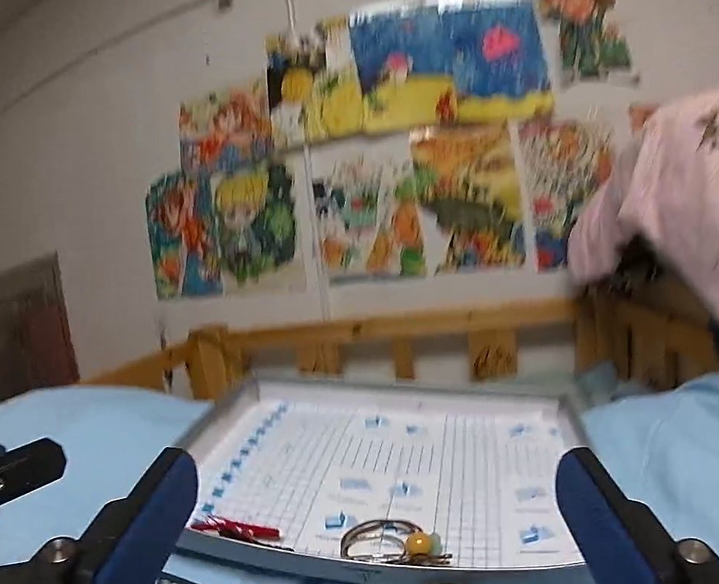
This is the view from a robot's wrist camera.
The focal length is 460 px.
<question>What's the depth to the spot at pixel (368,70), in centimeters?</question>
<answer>113.4</answer>
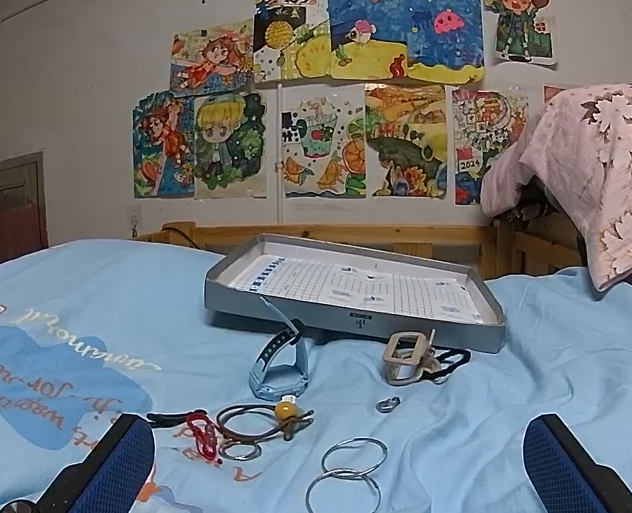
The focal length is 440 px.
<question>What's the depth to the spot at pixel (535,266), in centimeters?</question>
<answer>105.9</answer>
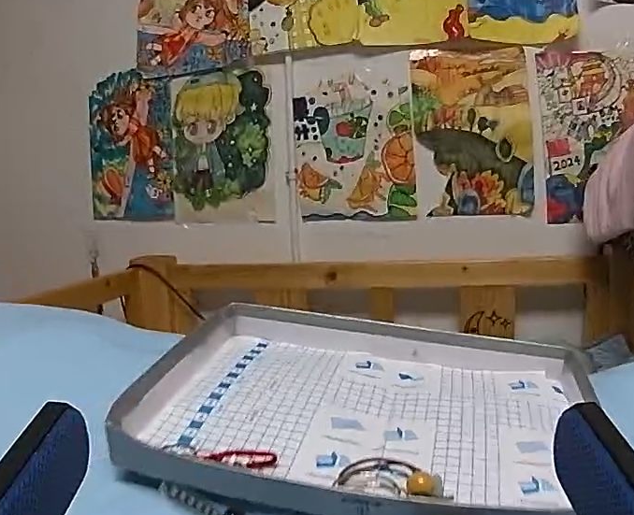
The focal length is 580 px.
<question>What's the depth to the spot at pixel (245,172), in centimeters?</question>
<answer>130.6</answer>
